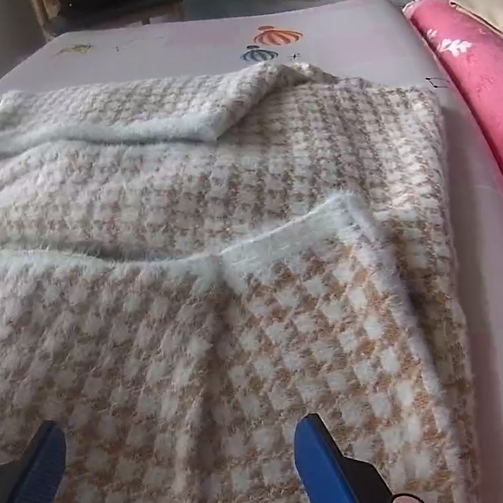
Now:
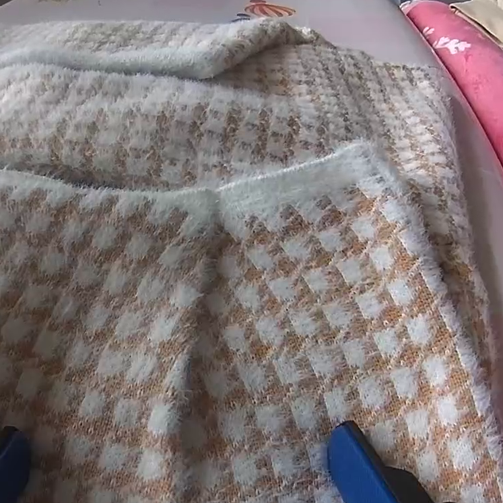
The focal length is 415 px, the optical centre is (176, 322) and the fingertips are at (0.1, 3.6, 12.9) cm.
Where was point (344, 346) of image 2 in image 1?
[327, 376]
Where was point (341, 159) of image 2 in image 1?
[321, 213]
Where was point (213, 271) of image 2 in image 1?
[220, 323]
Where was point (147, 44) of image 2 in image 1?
[158, 108]
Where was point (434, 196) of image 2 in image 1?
[417, 230]
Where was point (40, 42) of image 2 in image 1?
[64, 114]
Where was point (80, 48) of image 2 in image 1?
[100, 120]
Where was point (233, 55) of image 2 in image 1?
[234, 114]
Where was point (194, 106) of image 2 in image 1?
[198, 176]
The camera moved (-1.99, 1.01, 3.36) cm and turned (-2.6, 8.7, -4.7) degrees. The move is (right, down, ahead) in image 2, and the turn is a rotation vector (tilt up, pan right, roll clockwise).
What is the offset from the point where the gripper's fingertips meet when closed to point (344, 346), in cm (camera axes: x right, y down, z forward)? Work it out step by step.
Same point in image 1: (327, 376)
Lens distortion: large, but it has little effect on this depth
Corrected for the turn = (327, 376) rotated by (2.6, -8.7, 4.7) degrees = (254, 364)
Parallax in x = 254 - 344 = -90 px
Pixels from centre = 254 - 176 = 78 px
Depth = (focal length * move right - pixels from centre * move ahead) / parallax = (415 * (-1.99) - 78 * 3.36) / (-90) = (-825.85 - 262.08) / (-90) = -1087.93 / (-90) = 12.1 cm
Right of the camera: about 5.2 cm
Down from the camera: about 0.7 cm
Offset = (right, down, depth) - fingertips = (5.2, 0.7, 12.1) - (0.1, 3.6, 12.9) = (5.1, -2.9, -0.8) cm
Is that point where the fingertips would close? no
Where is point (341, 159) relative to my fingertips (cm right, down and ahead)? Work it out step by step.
Same point in image 1: (321, 213)
Lens distortion: large, but it has little effect on this depth
Corrected for the turn = (321, 213) rotated by (2.6, -8.7, 4.7) degrees = (264, 207)
Parallax in x = 264 - 341 = -77 px
Pixels from centre = 264 - 176 = 88 px
Depth = (focal length * move right - pixels from centre * move ahead) / parallax = (415 * (-1.99) - 88 * 3.36) / (-77) = (-825.85 - 295.68) / (-77) = -1121.53 / (-77) = 14.6 cm
Right of the camera: about 6.5 cm
Down from the camera: about -6.4 cm
Offset = (right, down, depth) - fingertips = (6.5, -6.4, 14.6) - (0.1, 3.6, 12.9) = (6.4, -10.0, 1.7) cm
Is that point where the fingertips would close? no
